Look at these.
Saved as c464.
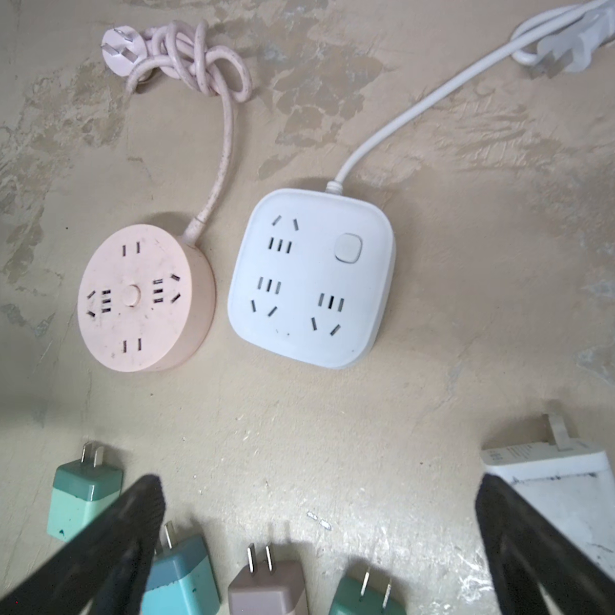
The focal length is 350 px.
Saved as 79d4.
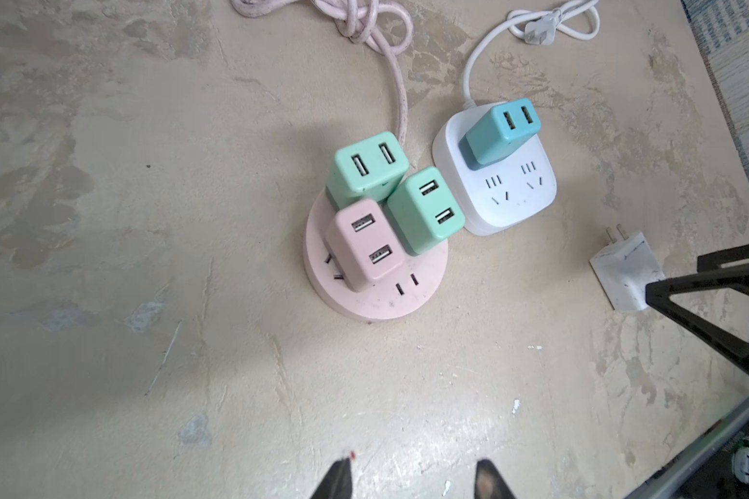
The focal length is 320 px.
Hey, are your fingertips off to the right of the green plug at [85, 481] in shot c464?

Yes.

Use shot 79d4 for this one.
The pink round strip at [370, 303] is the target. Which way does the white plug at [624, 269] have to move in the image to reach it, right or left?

Left.

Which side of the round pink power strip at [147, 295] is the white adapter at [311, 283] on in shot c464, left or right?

Right.

